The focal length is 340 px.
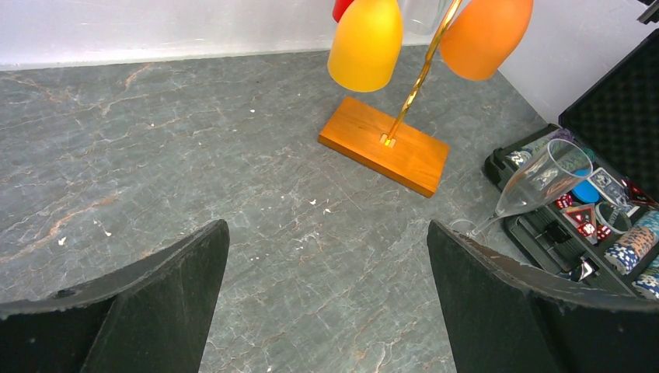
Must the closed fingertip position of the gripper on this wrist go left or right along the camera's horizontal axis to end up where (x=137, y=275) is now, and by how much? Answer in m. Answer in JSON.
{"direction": "left", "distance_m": 0.050}

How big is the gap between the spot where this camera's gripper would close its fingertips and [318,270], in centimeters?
31.2

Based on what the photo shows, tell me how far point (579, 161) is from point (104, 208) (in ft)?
1.885

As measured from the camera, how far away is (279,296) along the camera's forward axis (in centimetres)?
41.7

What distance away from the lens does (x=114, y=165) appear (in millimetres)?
465

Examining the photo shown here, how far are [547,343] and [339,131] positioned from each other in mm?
518

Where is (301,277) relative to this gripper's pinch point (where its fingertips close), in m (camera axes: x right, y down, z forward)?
(-0.042, 0.099, 0.288)

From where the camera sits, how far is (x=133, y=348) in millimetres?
76

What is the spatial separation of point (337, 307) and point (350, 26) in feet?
1.097

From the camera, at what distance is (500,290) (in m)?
0.086

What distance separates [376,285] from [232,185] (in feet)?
0.815

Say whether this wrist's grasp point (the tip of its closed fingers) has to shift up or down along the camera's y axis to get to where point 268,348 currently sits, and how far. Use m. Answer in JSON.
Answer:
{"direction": "down", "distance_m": 0.166}

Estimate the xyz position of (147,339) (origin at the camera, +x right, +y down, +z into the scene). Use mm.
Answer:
(-46, 37, 82)

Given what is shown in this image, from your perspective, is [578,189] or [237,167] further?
[578,189]

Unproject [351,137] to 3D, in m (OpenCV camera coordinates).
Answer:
(0.028, -0.085, 0.567)

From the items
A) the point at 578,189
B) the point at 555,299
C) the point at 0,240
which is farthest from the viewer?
the point at 578,189

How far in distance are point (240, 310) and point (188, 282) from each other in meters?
0.323

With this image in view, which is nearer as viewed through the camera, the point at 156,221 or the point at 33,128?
the point at 156,221

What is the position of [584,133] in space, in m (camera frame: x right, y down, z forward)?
(0.488, -0.106, 0.651)

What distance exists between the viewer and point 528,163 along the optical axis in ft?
1.295

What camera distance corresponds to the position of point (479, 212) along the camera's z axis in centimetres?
56.6

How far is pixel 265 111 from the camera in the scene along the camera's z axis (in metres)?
0.585

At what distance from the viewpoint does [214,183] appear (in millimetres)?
485

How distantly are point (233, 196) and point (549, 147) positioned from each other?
400 millimetres

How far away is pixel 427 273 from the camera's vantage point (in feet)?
1.576

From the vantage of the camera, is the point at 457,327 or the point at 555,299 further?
the point at 457,327

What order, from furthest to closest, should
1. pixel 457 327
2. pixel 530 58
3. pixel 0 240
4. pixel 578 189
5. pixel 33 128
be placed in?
1. pixel 530 58
2. pixel 578 189
3. pixel 33 128
4. pixel 0 240
5. pixel 457 327
